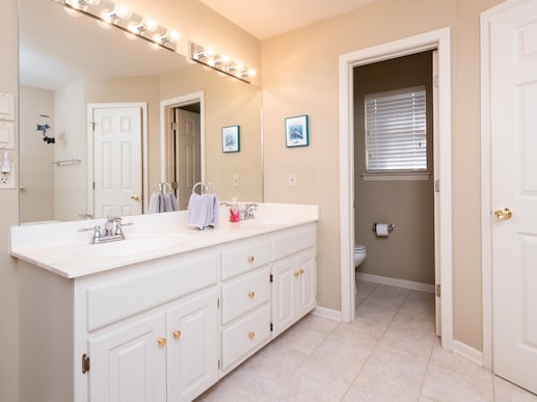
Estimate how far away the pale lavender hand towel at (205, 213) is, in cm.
187.7
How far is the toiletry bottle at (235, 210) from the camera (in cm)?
229.3
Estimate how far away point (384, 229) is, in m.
3.076
